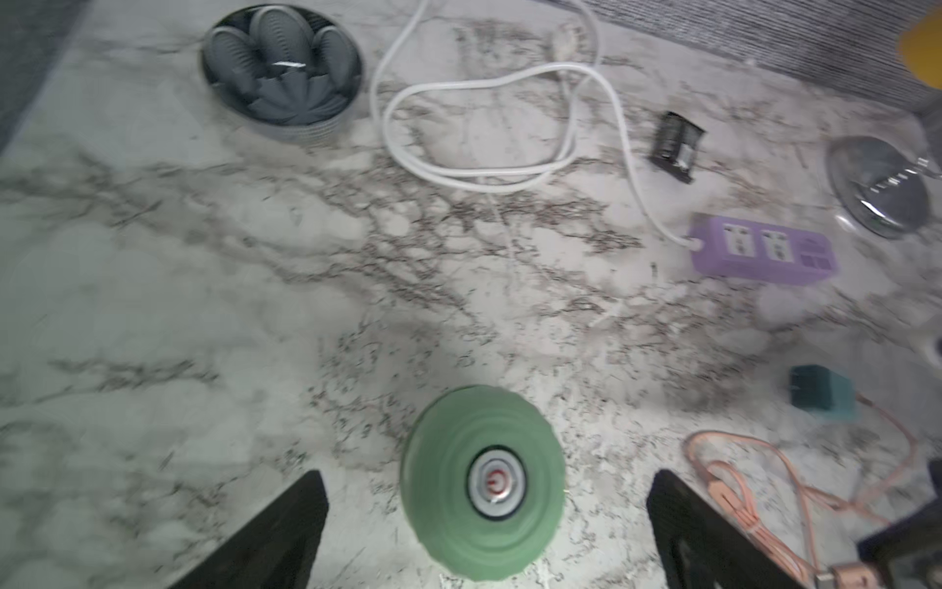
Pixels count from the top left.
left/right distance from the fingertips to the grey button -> right: 0.006 metres
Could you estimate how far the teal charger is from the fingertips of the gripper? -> approx. 0.387 metres
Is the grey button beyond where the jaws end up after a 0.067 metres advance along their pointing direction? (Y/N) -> N
